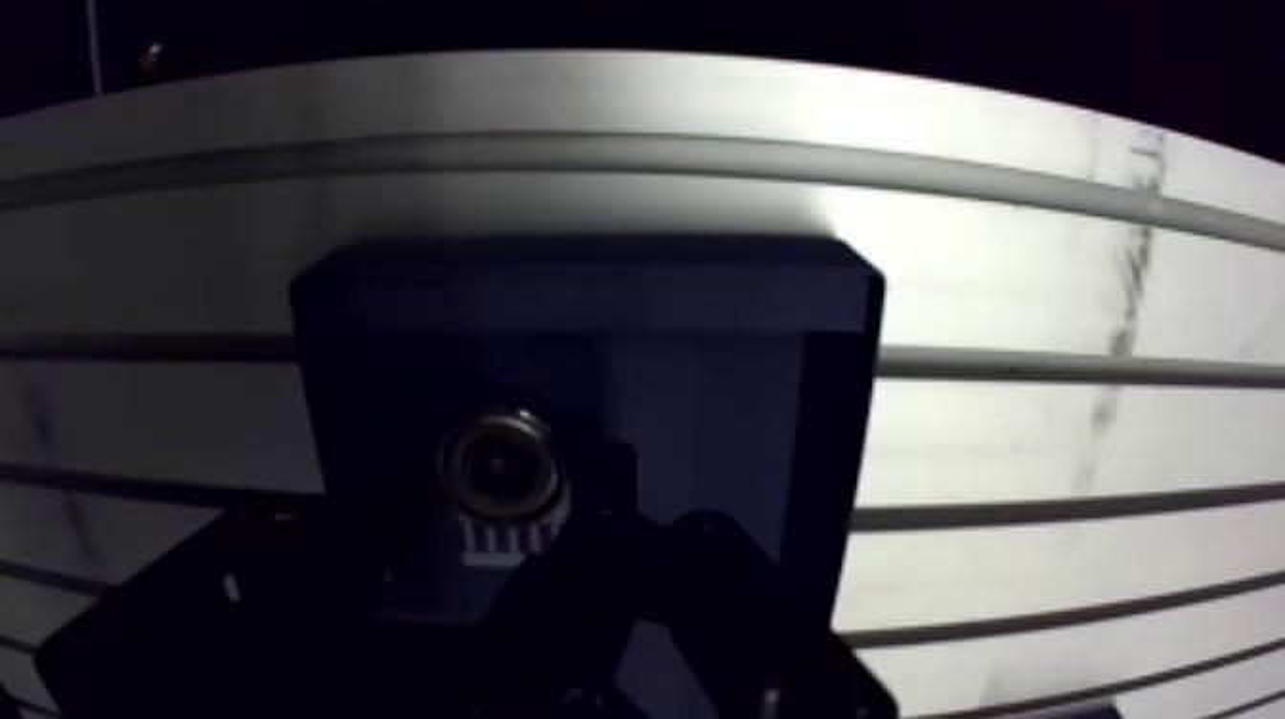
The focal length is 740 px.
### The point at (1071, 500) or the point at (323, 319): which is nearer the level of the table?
the point at (1071, 500)

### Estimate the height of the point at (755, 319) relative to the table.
3.0 cm

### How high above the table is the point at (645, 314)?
3.1 cm

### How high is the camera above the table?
17.0 cm

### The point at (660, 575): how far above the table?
7.0 cm

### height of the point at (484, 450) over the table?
1.5 cm

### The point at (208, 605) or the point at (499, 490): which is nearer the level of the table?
the point at (499, 490)

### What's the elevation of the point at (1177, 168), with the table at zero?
0.0 cm

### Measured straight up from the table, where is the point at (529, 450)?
1.6 cm

